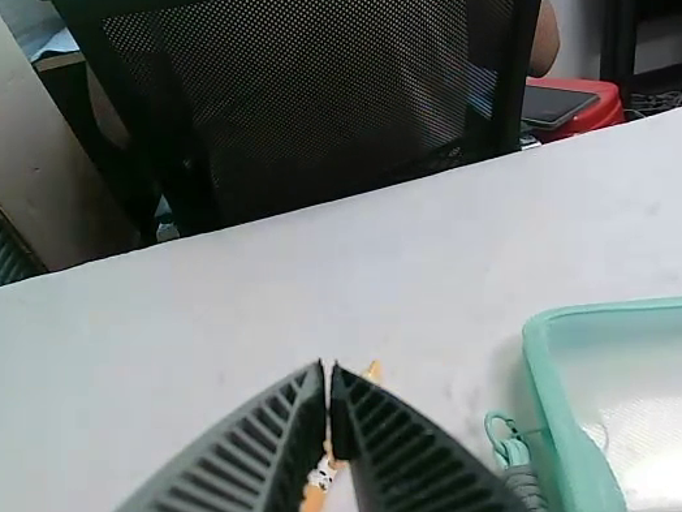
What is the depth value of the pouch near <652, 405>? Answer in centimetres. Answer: 23.6 cm.
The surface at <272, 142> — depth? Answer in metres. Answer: 0.635 m.
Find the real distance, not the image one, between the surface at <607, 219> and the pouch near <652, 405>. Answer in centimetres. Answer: 16.4 cm.
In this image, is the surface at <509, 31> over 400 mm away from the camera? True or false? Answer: True.
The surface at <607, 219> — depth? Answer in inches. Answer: 14.6 in.
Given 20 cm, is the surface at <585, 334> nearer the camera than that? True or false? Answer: False.
